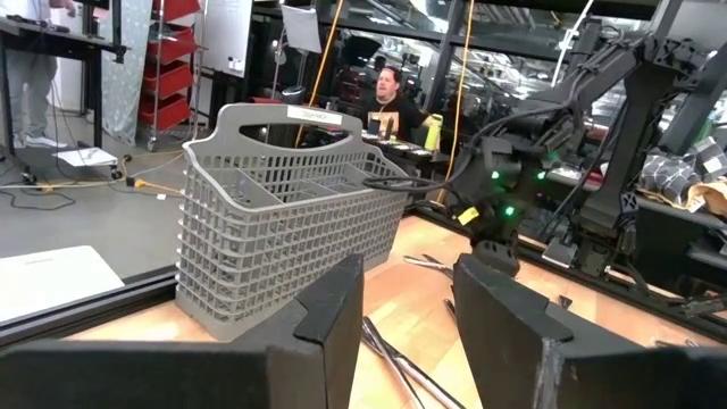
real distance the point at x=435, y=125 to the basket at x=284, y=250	2460 mm
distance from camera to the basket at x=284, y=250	322 mm
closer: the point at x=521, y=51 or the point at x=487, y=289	The point at x=487, y=289
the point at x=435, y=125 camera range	2632 mm
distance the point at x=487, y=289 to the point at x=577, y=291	656 mm
